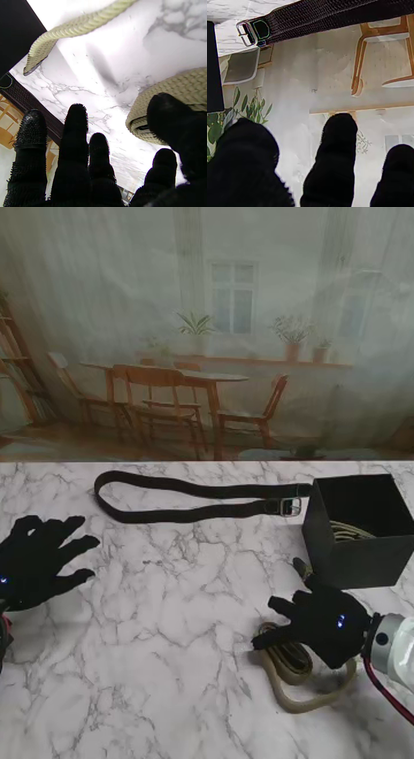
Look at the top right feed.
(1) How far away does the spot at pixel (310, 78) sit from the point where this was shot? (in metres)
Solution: 0.847 m
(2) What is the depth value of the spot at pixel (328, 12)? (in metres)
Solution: 0.377 m
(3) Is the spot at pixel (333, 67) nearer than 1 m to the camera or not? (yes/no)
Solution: yes
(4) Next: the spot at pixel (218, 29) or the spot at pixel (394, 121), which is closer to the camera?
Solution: the spot at pixel (218, 29)
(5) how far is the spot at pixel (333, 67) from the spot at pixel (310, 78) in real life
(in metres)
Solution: 0.083 m
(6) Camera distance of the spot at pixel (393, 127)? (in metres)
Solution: 0.675 m
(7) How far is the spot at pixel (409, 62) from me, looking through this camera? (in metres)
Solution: 0.661 m
